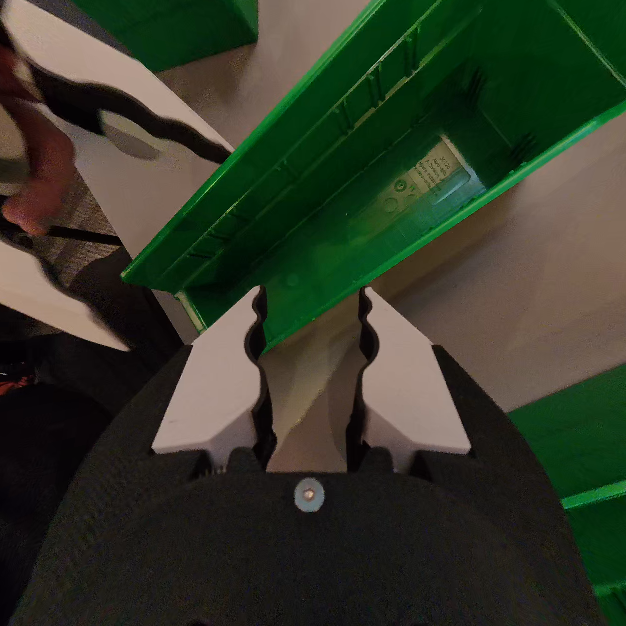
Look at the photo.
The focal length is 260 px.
Input: How far off is the spot at pixel 504,278 from whoever took this picture?
a. 0.621 m b. 0.197 m c. 0.350 m d. 1.102 m
Output: b
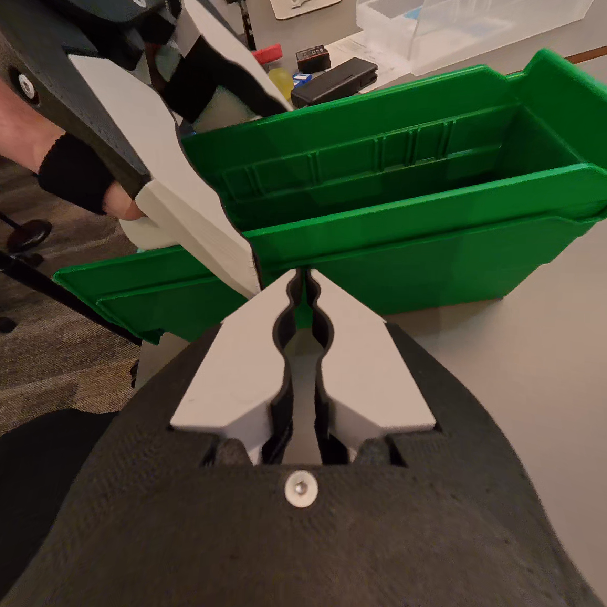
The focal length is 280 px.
Input: How far off is the spot at pixel 346,217 from whoever took this picture?
a. 0.123 m b. 0.059 m c. 0.258 m
Output: a
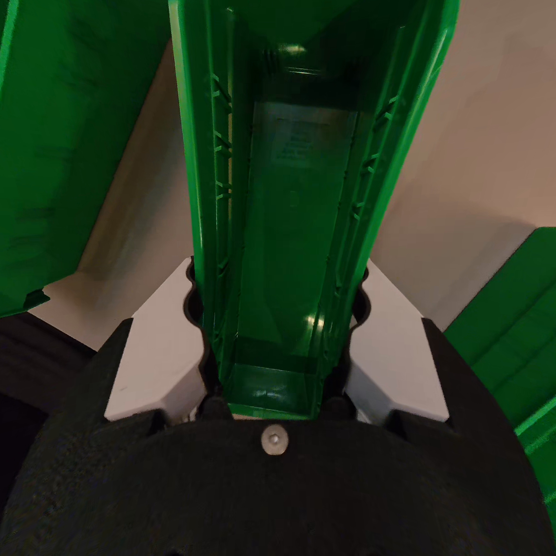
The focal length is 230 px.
Input: How far off is the spot at pixel 61,41 from whoever took this picture?
a. 0.255 m b. 0.119 m c. 0.056 m
Output: b
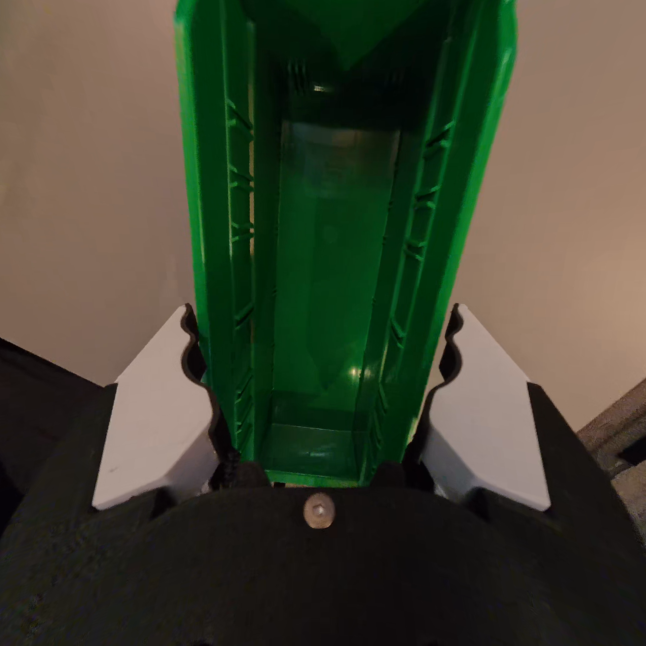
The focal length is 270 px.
Input: How far off is the spot at pixel 369,469 from whoever took this picture?
a. 0.190 m b. 0.397 m c. 0.043 m d. 0.090 m
Output: a
